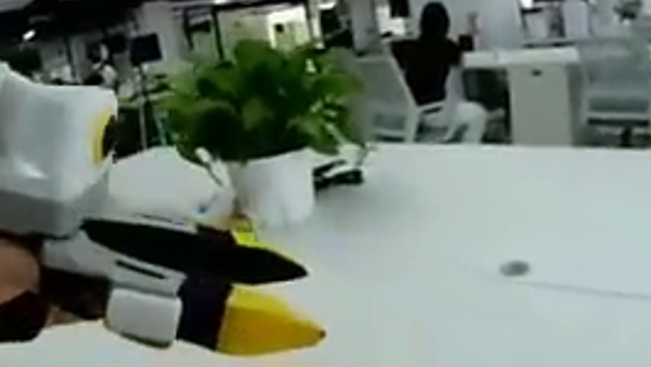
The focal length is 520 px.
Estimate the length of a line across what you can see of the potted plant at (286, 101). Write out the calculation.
Actual span ≈ 26.5 cm
Edge pixels: (223, 165), (332, 56)
Span in the image = sqrt((332 - 223)^2 + (165 - 56)^2) = 154 px
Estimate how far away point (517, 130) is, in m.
3.182
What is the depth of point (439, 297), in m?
0.592
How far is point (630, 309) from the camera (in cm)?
47.7
